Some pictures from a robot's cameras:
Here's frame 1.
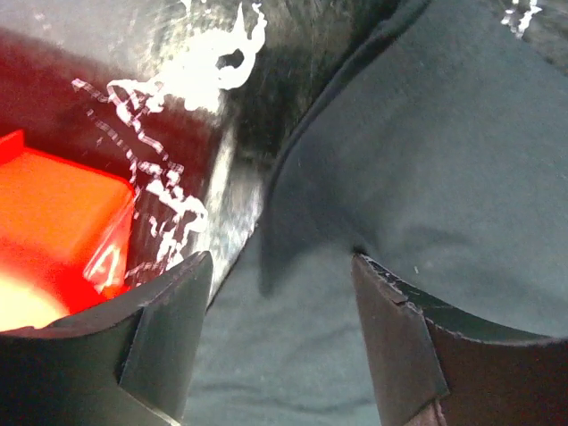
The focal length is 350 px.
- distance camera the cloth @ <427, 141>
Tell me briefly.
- Close to 13.7 cm.
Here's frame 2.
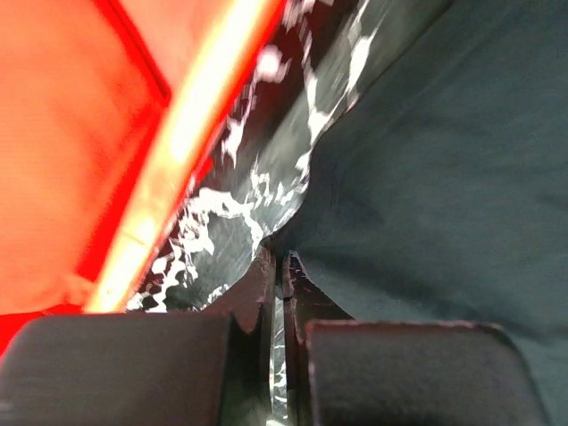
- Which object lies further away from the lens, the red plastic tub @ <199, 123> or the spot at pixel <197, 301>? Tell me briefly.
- Probably the spot at pixel <197, 301>.
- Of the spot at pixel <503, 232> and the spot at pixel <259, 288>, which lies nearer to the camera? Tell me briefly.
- The spot at pixel <259, 288>, by the look of it.
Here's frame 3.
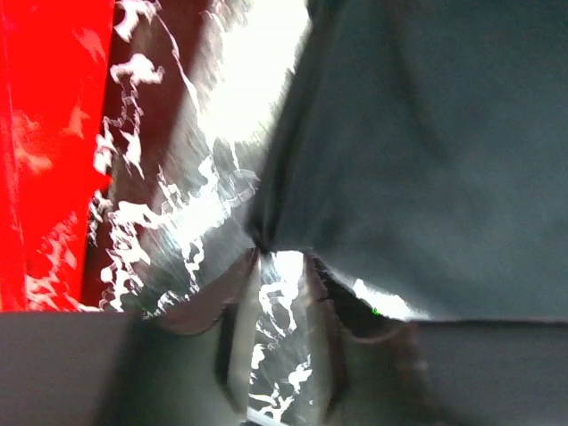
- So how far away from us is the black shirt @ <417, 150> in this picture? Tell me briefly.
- Depth: 12.4 cm.
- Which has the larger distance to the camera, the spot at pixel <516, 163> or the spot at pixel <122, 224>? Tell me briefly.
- The farther one is the spot at pixel <122, 224>.
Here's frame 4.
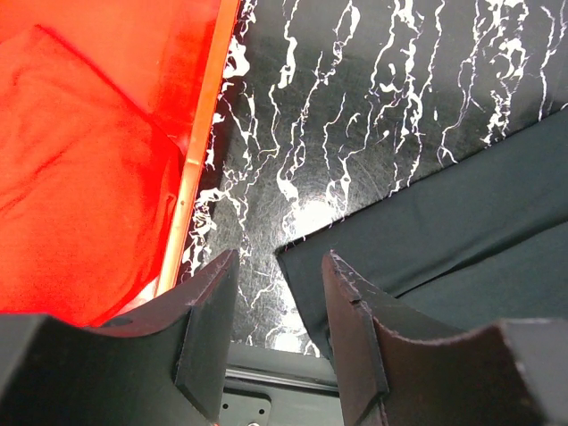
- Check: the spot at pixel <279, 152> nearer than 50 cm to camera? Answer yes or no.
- Yes
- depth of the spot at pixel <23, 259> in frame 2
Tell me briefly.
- Its depth is about 20.2 cm.
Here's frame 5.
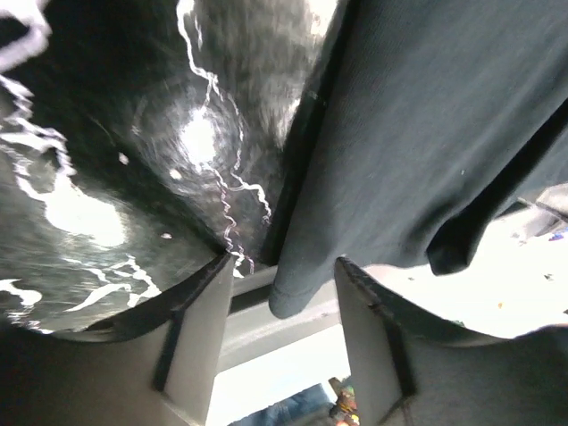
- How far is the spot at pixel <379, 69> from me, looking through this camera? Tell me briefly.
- The camera is 9.2 cm from the spot at pixel <379, 69>.
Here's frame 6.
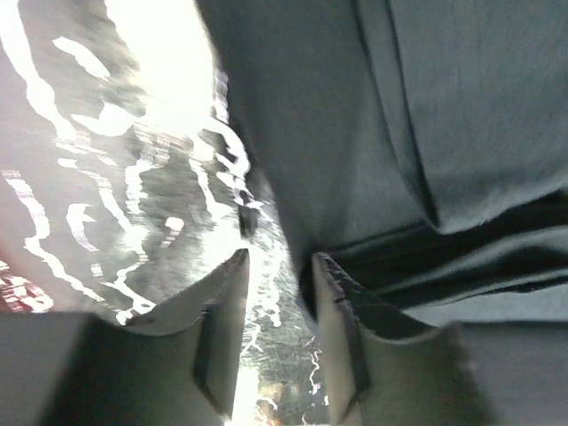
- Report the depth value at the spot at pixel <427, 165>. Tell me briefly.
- Its depth is about 12.0 cm.
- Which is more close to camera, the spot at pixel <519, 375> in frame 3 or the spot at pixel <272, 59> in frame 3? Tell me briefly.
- The spot at pixel <519, 375> in frame 3 is nearer.
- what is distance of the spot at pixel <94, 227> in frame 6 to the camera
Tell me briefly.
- It's 14.9 cm away.
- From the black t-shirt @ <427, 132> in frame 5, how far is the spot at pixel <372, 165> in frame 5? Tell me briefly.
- Just about 2.5 cm.
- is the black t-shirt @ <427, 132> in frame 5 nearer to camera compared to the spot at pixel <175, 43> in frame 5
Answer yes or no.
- No
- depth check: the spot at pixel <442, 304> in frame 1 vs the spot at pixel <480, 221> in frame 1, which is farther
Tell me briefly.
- That's the spot at pixel <480, 221> in frame 1.
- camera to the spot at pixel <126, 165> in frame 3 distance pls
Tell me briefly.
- Approximately 17.0 cm.
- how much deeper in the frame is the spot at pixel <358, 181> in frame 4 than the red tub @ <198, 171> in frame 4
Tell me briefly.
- The spot at pixel <358, 181> in frame 4 sits 9.4 cm further back.
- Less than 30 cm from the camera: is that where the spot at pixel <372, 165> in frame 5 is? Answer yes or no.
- Yes
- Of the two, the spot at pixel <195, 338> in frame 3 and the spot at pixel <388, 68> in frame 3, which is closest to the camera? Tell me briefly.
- the spot at pixel <195, 338> in frame 3
